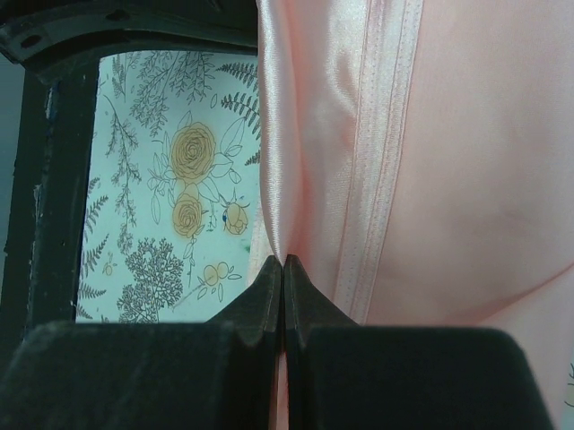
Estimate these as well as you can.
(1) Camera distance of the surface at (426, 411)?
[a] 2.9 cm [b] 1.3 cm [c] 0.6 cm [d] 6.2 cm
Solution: a
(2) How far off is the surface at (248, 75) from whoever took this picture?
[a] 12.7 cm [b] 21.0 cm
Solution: b
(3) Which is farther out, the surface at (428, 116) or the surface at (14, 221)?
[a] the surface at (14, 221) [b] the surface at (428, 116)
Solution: a
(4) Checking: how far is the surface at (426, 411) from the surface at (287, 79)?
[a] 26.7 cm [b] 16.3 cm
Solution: b
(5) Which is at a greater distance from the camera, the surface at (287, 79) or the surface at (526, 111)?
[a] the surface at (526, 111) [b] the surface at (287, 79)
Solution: b
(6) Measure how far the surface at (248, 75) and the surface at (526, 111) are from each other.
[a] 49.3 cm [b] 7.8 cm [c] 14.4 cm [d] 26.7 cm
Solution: c
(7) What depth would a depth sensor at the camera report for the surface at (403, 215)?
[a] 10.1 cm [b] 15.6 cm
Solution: b
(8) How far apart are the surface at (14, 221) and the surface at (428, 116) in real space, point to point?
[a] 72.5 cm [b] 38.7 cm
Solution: b
